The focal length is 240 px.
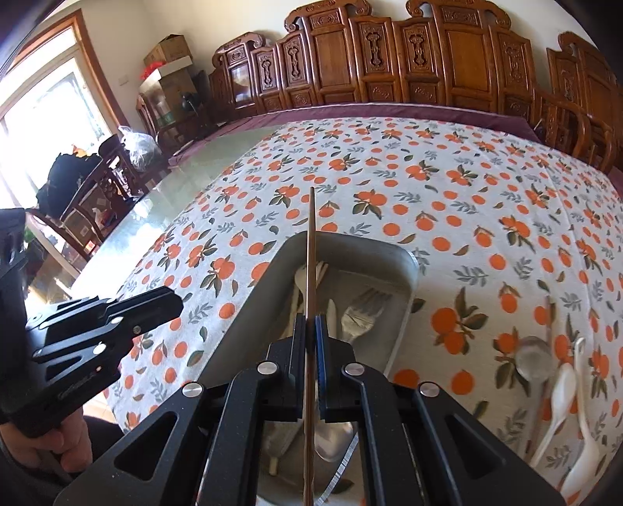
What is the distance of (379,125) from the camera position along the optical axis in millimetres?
483

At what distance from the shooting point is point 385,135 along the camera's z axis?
438 mm

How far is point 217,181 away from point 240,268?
12.12 inches

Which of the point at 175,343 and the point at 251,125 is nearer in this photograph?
the point at 175,343

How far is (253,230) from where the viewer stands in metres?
0.337

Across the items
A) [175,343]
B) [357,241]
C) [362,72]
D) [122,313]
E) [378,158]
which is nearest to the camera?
[122,313]

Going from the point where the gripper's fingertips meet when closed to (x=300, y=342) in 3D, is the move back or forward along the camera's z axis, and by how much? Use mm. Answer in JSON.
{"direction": "back", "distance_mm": 31}

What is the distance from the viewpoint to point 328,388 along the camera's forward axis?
7.4 cm

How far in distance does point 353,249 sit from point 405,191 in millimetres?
158

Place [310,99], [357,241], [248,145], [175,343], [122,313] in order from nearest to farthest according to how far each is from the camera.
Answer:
[122,313], [357,241], [175,343], [248,145], [310,99]

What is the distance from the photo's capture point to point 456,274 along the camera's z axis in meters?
0.208

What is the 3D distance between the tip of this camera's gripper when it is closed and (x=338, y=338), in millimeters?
78

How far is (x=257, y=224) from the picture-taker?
34.3cm

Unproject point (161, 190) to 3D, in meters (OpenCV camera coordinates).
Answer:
(-0.463, -0.226, 0.621)

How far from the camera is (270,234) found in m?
0.321

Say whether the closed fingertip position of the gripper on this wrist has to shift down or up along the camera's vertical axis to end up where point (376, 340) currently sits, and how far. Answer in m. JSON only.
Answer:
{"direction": "down", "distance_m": 0.030}

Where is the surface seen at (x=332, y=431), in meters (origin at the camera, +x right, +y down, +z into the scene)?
(0.017, 0.131, 0.152)

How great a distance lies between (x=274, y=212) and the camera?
35.1 centimetres

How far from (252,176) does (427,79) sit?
100.9 centimetres

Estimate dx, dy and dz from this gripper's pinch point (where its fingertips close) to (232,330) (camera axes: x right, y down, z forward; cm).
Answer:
(-6.3, 1.7, 4.9)

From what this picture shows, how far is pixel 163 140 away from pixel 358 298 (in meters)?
1.758

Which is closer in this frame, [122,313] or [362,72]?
[122,313]

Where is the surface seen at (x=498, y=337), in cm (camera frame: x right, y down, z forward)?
(16.7, 6.6, 15.6)

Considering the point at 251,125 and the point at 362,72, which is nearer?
the point at 362,72

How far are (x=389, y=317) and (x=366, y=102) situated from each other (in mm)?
1232

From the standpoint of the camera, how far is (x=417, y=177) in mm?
321

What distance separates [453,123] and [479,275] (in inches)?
17.68
